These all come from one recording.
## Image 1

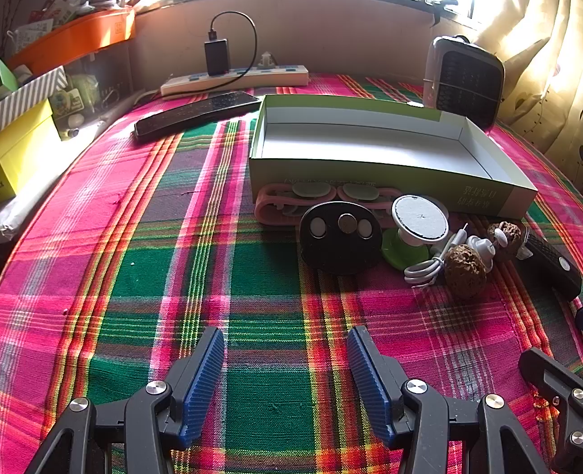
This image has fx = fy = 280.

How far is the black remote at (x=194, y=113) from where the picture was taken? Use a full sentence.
The distance between the lens and the black remote at (x=194, y=113) is 11.9 inches.
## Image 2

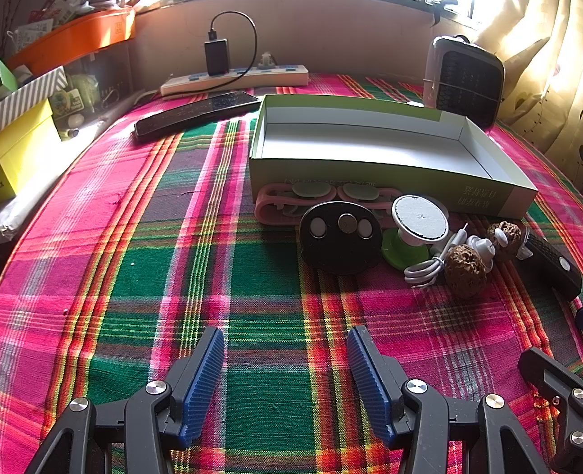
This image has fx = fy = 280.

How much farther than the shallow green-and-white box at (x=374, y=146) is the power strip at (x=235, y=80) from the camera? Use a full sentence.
Along the optical axis, the power strip at (x=235, y=80) is offset behind the shallow green-and-white box at (x=374, y=146) by 5.9 inches.
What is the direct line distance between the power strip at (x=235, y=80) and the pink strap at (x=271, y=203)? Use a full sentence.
The distance from the power strip at (x=235, y=80) to the pink strap at (x=271, y=203) is 13.7 inches.
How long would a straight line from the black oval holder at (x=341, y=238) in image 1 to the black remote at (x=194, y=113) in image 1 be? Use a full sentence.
The black oval holder at (x=341, y=238) in image 1 and the black remote at (x=194, y=113) in image 1 sit about 10.3 inches from each other.
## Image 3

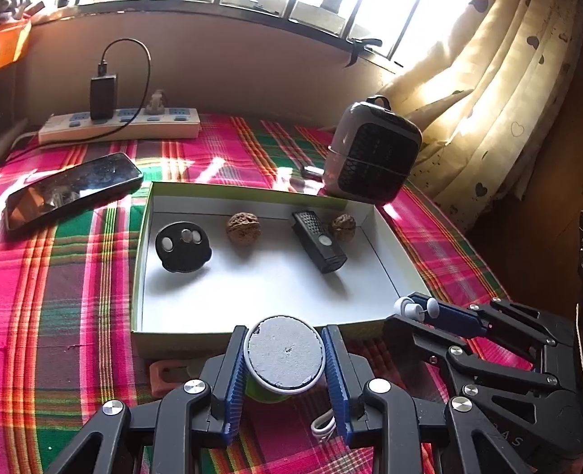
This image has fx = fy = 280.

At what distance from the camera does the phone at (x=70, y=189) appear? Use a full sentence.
Relative to the camera, the phone at (x=70, y=189) sits at a depth of 8.4 inches.
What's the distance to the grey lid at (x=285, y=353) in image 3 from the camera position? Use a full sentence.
The distance between the lens and the grey lid at (x=285, y=353) in image 3 is 3.9 inches.
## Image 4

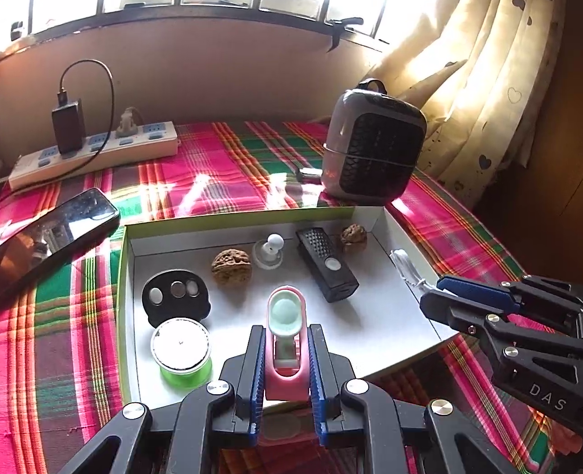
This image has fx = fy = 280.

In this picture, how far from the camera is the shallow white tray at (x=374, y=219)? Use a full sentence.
The camera is separated from the shallow white tray at (x=374, y=219) by 11.0 inches.
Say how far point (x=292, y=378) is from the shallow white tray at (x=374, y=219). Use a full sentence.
The actual distance between point (x=292, y=378) and the shallow white tray at (x=374, y=219) is close to 8.5 inches.
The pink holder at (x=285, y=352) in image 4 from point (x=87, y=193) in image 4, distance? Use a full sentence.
The 3D distance between the pink holder at (x=285, y=352) in image 4 and point (x=87, y=193) in image 4 comes to 10.8 inches.
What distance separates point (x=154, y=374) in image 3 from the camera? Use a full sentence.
Seen from the camera, point (x=154, y=374) in image 3 lies at a depth of 5.1 inches.
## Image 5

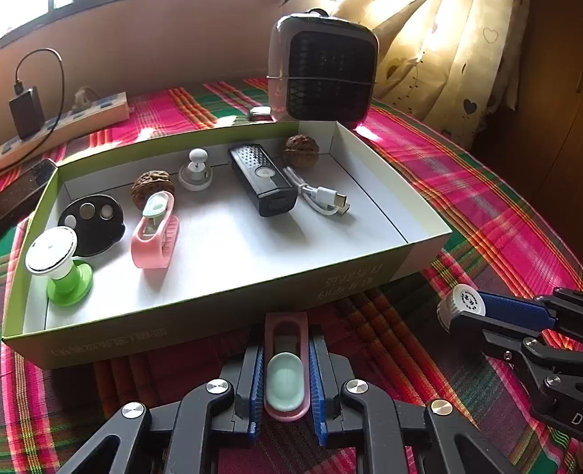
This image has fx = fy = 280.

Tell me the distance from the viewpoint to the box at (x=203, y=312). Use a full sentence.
The distance between the lens and the box at (x=203, y=312) is 4.1 inches.
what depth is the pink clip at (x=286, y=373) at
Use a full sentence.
In this image, the depth of the pink clip at (x=286, y=373) is roughly 3.8 inches.
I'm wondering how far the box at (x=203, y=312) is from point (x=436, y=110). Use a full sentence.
Between point (x=436, y=110) and the box at (x=203, y=312), the distance is 32.0 inches.
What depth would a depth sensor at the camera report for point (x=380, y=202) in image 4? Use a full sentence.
In camera coordinates, point (x=380, y=202) in image 4 has a depth of 13.5 inches.
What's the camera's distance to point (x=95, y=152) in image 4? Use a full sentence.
The camera depth at point (x=95, y=152) in image 4 is 11.0 inches.
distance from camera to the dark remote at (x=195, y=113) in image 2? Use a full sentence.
From where the picture was taken, the dark remote at (x=195, y=113) in image 2 is about 11.9 inches away.
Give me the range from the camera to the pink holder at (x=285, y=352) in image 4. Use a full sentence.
In camera coordinates, the pink holder at (x=285, y=352) in image 4 has a depth of 4.2 inches.
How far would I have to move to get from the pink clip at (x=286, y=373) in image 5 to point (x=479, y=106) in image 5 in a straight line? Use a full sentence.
distance from the pink clip at (x=286, y=373) in image 5 to point (x=479, y=106) in image 5 is roughly 37.2 inches
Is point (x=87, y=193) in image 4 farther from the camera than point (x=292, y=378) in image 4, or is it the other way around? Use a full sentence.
Of point (x=87, y=193) in image 4 and point (x=292, y=378) in image 4, the one with the larger depth is point (x=87, y=193) in image 4.
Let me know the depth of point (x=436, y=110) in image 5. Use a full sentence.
Measured from the camera, point (x=436, y=110) in image 5 is 25.7 inches away.
